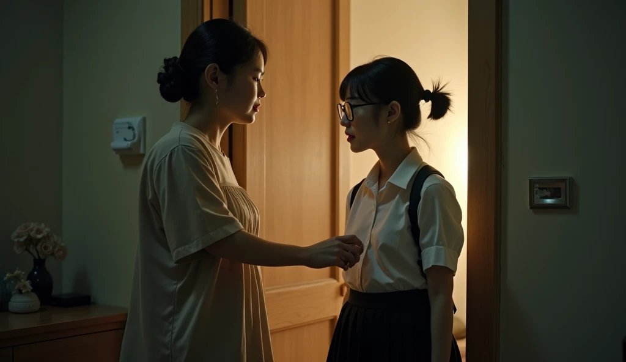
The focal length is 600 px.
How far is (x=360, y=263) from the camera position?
5.16 ft

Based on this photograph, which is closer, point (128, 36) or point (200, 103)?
point (200, 103)

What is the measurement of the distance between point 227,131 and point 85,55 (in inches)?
28.7

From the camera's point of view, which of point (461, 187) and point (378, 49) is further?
point (461, 187)

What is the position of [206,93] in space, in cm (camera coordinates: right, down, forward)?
(-28, -23, 157)

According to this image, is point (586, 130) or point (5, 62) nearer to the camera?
point (586, 130)

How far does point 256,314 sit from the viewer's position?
159 centimetres

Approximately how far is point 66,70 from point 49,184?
467mm

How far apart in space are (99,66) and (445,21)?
7.15ft

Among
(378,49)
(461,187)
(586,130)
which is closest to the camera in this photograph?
(586,130)

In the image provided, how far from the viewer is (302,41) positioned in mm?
2285

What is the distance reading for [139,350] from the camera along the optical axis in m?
1.51

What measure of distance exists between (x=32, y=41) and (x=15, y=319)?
1091mm

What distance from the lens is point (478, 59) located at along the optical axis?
5.14 ft

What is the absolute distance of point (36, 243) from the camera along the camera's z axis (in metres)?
2.15

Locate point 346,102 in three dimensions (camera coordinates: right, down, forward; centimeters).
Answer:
(9, -22, 164)

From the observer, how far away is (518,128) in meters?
1.53

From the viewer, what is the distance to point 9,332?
1.75 meters

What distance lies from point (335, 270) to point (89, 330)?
928 mm

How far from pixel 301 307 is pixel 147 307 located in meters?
0.84

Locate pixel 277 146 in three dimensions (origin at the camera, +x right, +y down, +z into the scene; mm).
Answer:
(-130, -125, 2172)

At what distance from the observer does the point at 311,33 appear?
2.33 m

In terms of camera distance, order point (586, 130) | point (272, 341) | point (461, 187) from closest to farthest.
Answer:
1. point (586, 130)
2. point (272, 341)
3. point (461, 187)
